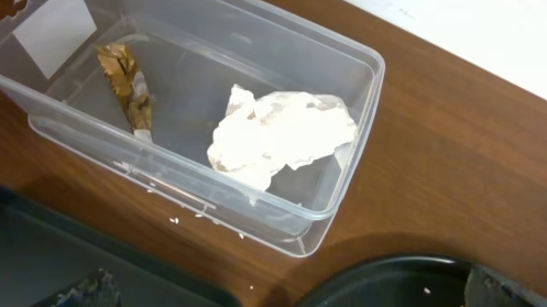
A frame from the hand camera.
**Question:** Determine the distance from the spot at (215, 262) to the spot at (273, 165).
A) 109mm B) 74mm
**Answer:** A

**Question:** Is the spot at (378, 242) nearer to the camera than the spot at (218, 291), or the other way round?
A) the spot at (378, 242) B) the spot at (218, 291)
**Answer:** B

**Question:** Please tell me the depth of the spot at (273, 165) as seen from the camera.
A) 745mm B) 364mm C) 521mm
**Answer:** B

**Question:** How much distance separates the camera from the spot at (85, 63)?
A) 93mm B) 413mm C) 196mm
**Answer:** B

**Question:** Estimate the distance from the camera to the spot at (215, 262).
A) 208mm B) 552mm C) 339mm
**Answer:** C

**Question:** Quick one: depth of the spot at (328, 242)?
A) 777mm B) 361mm C) 168mm D) 78mm
**Answer:** B

**Question:** how far away is the spot at (309, 165) from the camera in this shot
A) 1014mm B) 390mm C) 629mm
**Answer:** B

**Question:** What's the straight distance from the spot at (378, 242) over to the spot at (85, 63)?
A) 377mm B) 196mm
**Answer:** A

